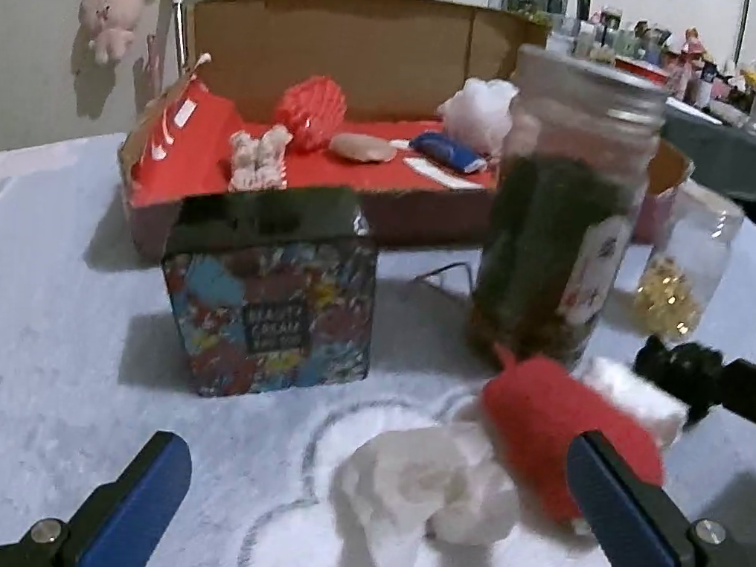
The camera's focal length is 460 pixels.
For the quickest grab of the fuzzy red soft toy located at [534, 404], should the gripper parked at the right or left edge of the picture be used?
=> right
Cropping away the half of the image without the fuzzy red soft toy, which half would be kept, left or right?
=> right
